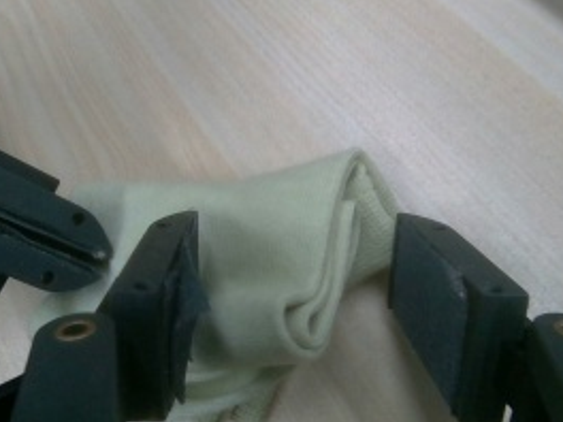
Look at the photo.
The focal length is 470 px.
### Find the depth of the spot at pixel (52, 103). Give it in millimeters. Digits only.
169

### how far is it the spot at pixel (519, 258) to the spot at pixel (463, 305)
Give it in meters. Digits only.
0.055

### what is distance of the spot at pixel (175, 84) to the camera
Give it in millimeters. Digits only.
159

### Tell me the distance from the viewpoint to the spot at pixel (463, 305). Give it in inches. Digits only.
2.8

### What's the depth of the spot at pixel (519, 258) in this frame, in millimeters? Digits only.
116

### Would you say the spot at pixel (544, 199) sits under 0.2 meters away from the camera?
yes

